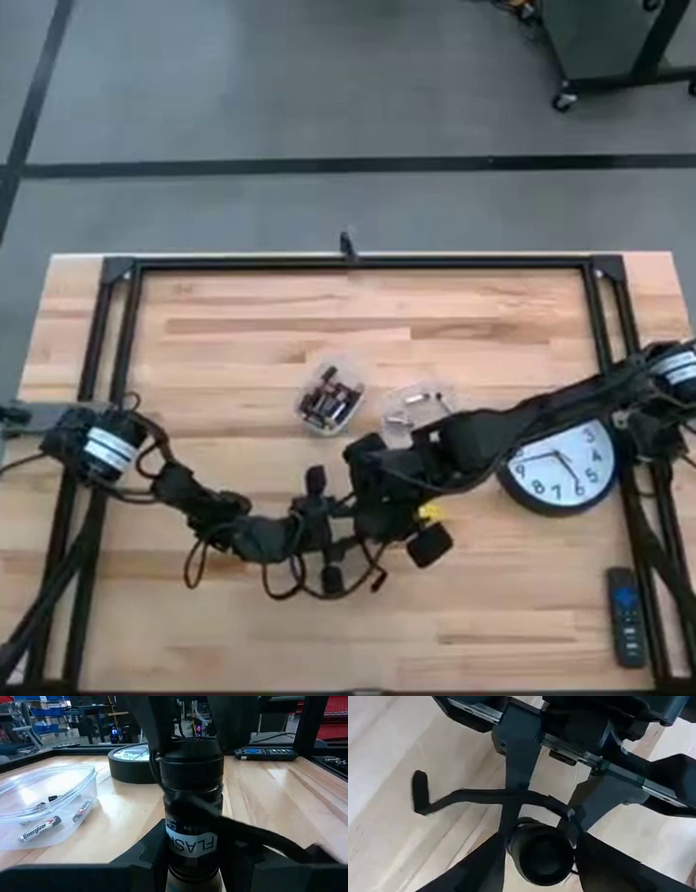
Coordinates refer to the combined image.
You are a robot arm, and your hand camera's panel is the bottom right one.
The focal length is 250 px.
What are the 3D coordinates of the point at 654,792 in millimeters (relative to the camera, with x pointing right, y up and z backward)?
(82, 1, -152)

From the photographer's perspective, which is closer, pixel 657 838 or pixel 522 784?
pixel 522 784

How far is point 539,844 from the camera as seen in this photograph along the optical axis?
0.106m

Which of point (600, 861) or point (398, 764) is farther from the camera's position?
point (398, 764)

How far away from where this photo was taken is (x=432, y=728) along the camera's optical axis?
8.79 inches

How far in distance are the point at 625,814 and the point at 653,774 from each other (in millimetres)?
83

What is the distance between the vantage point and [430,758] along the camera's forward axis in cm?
21.8

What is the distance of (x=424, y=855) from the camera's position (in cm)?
20.6

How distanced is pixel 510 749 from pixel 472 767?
80 millimetres

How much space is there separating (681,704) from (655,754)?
0.534 feet

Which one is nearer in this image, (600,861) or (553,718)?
(600,861)

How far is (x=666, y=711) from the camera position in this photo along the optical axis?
10.0 cm

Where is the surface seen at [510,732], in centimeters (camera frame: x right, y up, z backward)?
(-0.7, 3.6, -14.8)

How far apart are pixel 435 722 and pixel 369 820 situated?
0.332 ft

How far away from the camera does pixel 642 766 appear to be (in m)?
0.158

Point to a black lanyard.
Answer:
(464, 798)

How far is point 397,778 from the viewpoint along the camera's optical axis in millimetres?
213

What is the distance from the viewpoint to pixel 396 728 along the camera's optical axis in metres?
0.219
